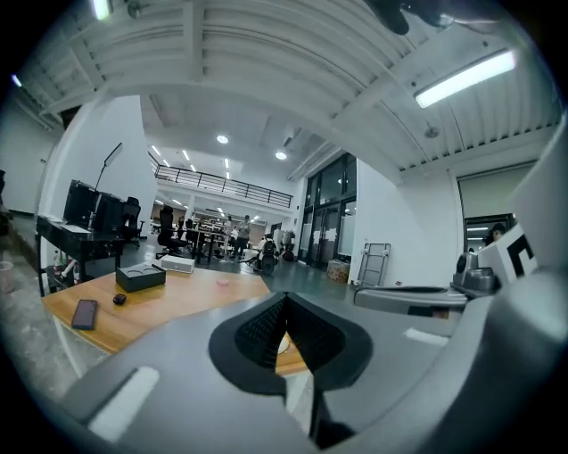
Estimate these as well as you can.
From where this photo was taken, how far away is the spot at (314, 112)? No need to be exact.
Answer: Looks like 140 cm.
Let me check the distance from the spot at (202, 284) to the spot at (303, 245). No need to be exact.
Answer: Roughly 559 cm.
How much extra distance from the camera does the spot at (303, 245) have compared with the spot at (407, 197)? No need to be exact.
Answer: The spot at (303, 245) sits 404 cm further back.
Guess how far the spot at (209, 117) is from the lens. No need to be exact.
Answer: The depth is 421 cm.
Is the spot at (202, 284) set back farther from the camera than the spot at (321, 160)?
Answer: nope
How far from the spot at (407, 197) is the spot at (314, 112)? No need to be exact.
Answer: 240 cm
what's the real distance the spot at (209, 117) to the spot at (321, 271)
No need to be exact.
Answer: 752 cm
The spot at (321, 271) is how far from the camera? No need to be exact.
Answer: That's 453 cm.
